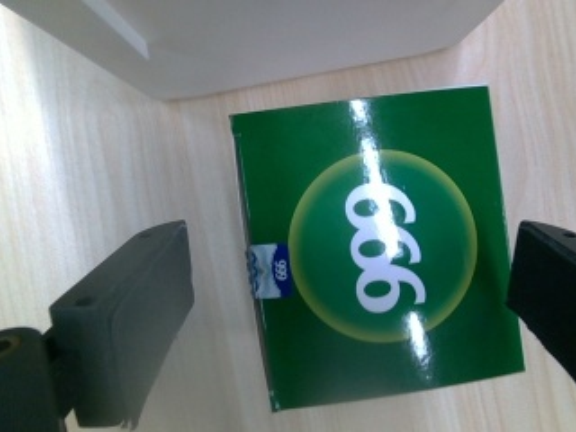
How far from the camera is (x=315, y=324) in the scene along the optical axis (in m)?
0.111

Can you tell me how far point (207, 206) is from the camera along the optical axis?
0.616ft

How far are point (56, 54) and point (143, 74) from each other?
7.6 cm

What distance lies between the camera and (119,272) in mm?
76

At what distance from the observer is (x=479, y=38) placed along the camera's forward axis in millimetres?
180

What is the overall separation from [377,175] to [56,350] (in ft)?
0.272

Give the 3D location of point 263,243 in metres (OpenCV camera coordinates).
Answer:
(-0.007, 0.008, 0.111)

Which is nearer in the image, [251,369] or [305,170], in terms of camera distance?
[305,170]

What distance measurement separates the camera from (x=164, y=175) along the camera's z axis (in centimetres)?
18.8

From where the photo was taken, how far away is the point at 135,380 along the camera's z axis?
0.241ft

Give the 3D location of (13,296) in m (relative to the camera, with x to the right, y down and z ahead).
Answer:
(-0.129, 0.038, 0.194)

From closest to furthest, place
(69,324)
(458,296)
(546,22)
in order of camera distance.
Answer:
(69,324) < (458,296) < (546,22)

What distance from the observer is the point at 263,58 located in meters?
0.150

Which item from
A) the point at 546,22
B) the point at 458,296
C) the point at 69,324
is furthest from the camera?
the point at 546,22

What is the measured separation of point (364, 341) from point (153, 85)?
12.5 centimetres

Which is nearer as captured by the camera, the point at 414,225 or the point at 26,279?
the point at 414,225

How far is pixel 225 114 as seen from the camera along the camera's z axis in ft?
0.612

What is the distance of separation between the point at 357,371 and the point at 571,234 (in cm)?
6.5

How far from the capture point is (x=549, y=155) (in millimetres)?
179

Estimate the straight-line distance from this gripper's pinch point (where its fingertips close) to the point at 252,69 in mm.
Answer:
86

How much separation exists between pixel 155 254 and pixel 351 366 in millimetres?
63

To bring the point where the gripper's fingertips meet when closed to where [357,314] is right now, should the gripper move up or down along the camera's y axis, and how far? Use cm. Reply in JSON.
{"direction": "down", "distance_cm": 2.1}

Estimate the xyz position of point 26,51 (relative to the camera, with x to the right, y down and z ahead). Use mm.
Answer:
(-122, -77, 191)

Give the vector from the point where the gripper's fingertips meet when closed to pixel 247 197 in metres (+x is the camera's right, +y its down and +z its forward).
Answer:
(-0.028, -0.012, 0.000)

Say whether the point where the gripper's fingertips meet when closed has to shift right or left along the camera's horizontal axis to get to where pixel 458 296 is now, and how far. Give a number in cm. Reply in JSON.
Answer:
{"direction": "right", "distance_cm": 3.2}

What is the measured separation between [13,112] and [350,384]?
19.3 centimetres
